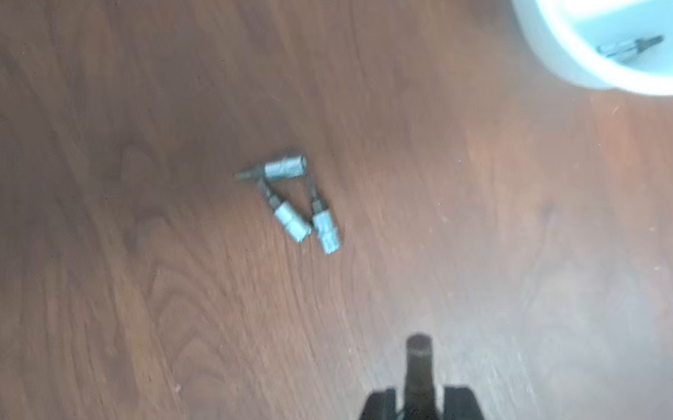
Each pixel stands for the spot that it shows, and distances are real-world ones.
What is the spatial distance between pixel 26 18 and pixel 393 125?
18.6cm

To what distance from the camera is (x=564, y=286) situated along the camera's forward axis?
21.7 centimetres

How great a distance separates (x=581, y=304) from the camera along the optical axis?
0.217 meters

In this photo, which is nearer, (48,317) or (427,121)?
(427,121)

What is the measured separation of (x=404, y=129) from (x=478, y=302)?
0.089 m

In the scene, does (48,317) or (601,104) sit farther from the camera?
(48,317)

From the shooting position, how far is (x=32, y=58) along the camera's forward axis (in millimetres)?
248

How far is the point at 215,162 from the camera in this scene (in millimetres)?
239

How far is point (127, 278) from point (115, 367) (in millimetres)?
41

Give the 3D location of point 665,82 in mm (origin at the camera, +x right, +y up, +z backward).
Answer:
(115, 41, -138)

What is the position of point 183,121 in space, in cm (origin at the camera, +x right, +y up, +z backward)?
(-7.3, 4.2, -24.0)

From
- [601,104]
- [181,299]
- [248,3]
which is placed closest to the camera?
[601,104]

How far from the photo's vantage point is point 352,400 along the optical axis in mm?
241

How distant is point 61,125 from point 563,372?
0.899ft

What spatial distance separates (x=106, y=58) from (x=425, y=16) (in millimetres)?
158

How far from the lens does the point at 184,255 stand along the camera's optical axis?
0.247 meters

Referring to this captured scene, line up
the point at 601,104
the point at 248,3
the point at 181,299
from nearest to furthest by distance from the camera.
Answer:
the point at 601,104 < the point at 248,3 < the point at 181,299

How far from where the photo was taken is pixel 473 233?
0.222 meters

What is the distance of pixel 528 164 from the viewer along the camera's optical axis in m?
0.214

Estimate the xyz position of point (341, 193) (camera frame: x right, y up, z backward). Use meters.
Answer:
(0.004, 0.008, -0.231)

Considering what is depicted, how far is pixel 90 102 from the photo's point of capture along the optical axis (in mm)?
246

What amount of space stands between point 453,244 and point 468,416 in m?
0.146

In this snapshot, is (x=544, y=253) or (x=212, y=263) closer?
(x=544, y=253)
